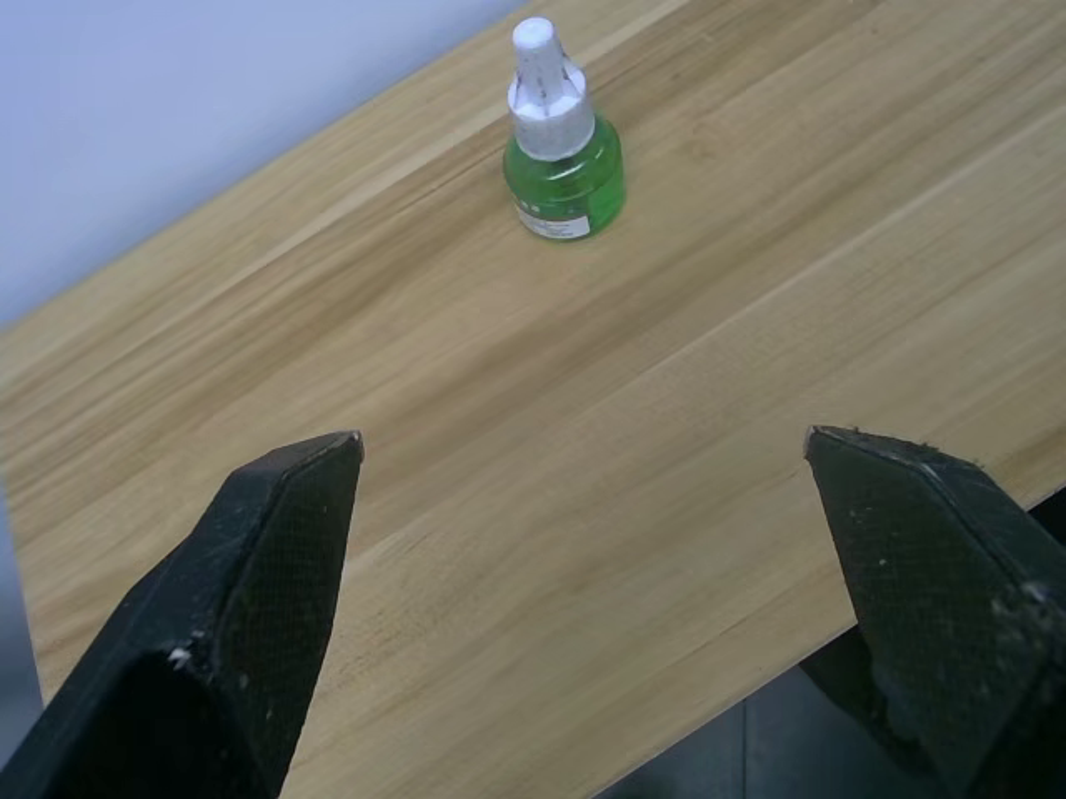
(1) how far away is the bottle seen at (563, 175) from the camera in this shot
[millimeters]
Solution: Around 253 millimeters.
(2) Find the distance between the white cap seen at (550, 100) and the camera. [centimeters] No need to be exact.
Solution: Around 23 centimeters.
